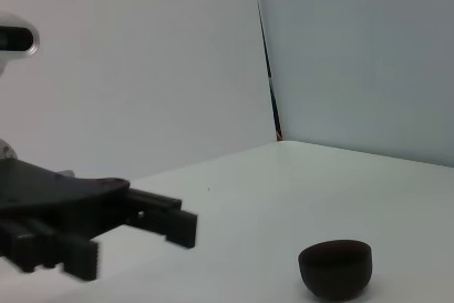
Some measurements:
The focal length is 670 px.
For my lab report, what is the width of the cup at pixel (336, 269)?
4.8 cm

